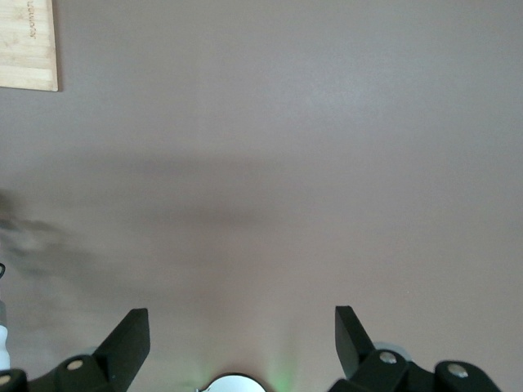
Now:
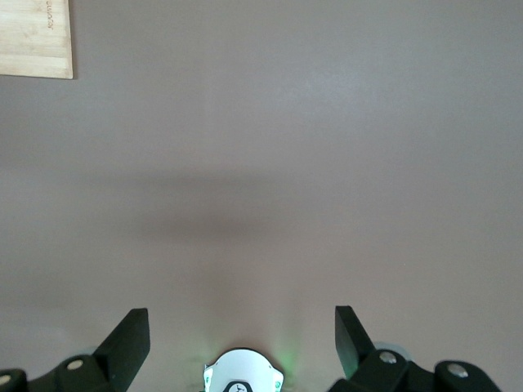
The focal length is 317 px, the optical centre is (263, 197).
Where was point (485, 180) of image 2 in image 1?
[495, 205]
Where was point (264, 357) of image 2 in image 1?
[258, 383]
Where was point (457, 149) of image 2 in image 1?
[466, 172]
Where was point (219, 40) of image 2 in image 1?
[214, 53]
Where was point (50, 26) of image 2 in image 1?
[32, 35]
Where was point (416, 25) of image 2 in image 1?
[426, 41]
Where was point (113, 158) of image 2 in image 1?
[101, 175]
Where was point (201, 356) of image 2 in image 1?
[193, 380]
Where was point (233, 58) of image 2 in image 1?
[229, 72]
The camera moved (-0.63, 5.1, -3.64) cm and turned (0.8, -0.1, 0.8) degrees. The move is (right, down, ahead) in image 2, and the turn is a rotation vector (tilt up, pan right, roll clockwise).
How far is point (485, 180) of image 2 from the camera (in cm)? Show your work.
Same point in image 1: (495, 205)
Lens distortion: small
With the camera's turn undone = (495, 205) rotated by (-0.8, 0.1, -0.8) degrees = (496, 206)
Parallax in y = 206 − 180 = 26 px
Pixels from centre = 206 − 197 = 9 px
Depth = (focal length × move down − pixels from centre × move ahead) / parallax = (317 × 5.1 − 9 × (-3.64)) / 26 = (1616.7 − (-32.76)) / 26 = 1649.46 / 26 = 63.4 cm
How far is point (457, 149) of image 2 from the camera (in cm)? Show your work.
Same point in image 1: (466, 172)
Lens distortion: small
With the camera's turn undone = (466, 172) rotated by (-0.8, 0.1, -0.8) degrees = (466, 174)
Parallax in y = 174 − 149 = 25 px
Pixels from centre = 174 − 197 = -23 px
Depth = (focal length × move down − pixels from centre × move ahead) / parallax = (317 × 5.1 − (-23) × (-3.64)) / 25 = (1616.7 − 83.72) / 25 = 1532.98 / 25 = 61.3 cm
